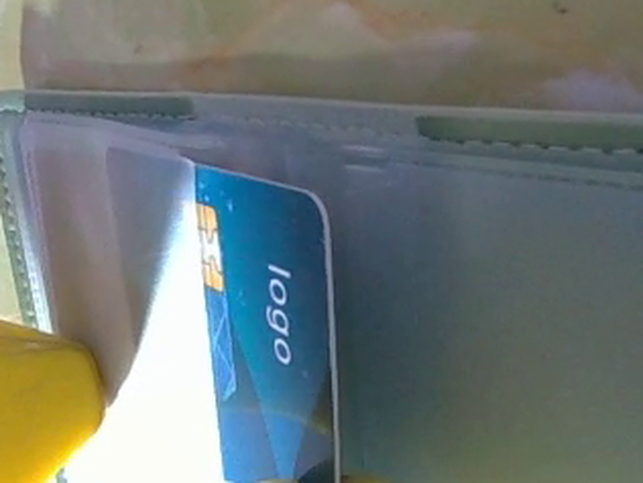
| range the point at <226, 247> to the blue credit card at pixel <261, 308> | 1.0 cm. |
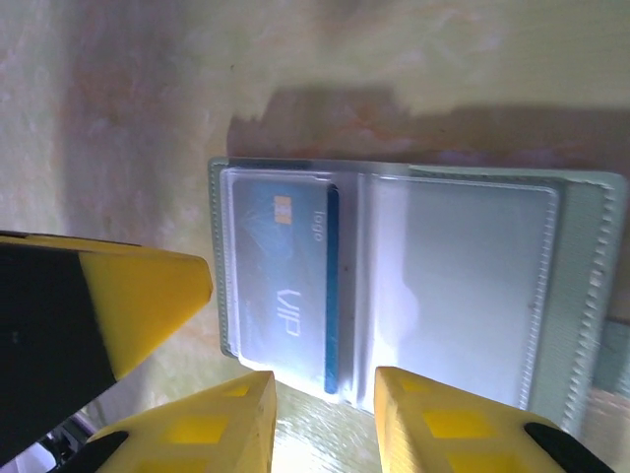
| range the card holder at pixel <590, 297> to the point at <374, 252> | 6.5 cm. |
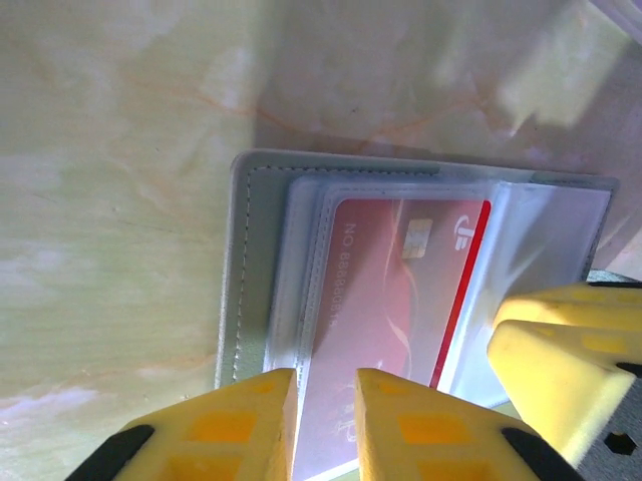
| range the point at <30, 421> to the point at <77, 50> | 7.3 cm. |
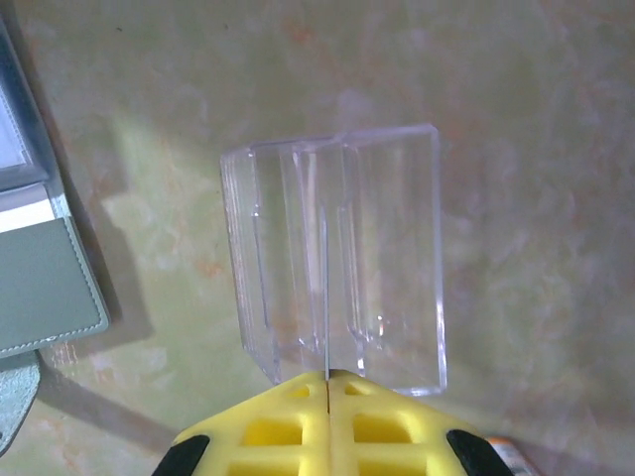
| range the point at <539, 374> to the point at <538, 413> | 2.6 cm. |
